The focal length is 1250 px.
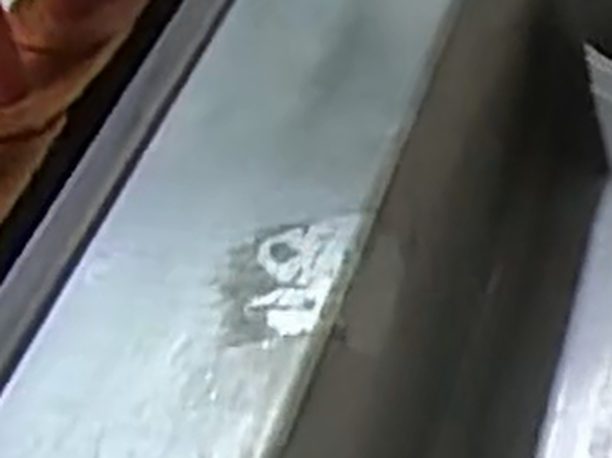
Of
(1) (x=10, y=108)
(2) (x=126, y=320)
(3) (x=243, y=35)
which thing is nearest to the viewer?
(2) (x=126, y=320)

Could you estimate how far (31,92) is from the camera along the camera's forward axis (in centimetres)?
42.3

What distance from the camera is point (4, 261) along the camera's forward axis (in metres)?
0.380

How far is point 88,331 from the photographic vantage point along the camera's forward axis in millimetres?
376

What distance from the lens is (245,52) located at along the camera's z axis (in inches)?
18.00

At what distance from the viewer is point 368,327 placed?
43.1 cm

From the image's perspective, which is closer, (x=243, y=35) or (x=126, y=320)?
(x=126, y=320)

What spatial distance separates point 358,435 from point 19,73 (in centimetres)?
16.8

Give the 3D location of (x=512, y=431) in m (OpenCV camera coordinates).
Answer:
(0.090, 0.089, 0.541)

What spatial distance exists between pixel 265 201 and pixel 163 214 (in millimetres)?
33

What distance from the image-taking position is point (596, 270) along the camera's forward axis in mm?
596

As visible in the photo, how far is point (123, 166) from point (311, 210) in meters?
0.066

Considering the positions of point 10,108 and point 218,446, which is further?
point 10,108

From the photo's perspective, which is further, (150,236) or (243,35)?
(243,35)

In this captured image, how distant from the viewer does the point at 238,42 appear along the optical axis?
45.8cm

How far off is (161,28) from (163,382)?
0.152 meters

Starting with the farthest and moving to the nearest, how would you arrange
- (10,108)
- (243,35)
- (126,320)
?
1. (243,35)
2. (10,108)
3. (126,320)

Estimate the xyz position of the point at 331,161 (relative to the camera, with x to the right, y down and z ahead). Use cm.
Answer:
(0.9, -2.3, 42.1)

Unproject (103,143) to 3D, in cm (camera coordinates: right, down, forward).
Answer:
(-6.7, -2.8, 42.2)

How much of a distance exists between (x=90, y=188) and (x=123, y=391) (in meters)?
0.080

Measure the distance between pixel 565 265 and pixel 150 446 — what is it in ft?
0.959

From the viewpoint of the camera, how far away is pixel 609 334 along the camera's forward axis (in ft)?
1.892

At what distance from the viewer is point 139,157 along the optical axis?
42.6 cm
